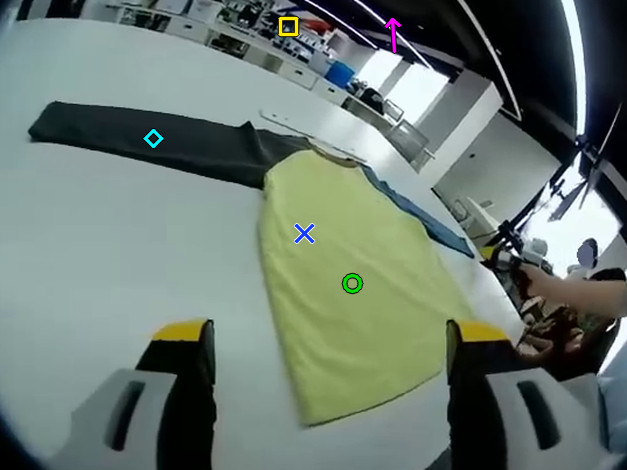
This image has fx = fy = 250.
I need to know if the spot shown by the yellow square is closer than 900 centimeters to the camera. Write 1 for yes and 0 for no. 1
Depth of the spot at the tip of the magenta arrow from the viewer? 322.4 centimeters.
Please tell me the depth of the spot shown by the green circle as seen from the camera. 24.4 centimeters.
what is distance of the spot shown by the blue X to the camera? 25.7 centimeters.
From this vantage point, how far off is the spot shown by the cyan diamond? 22.4 centimeters.
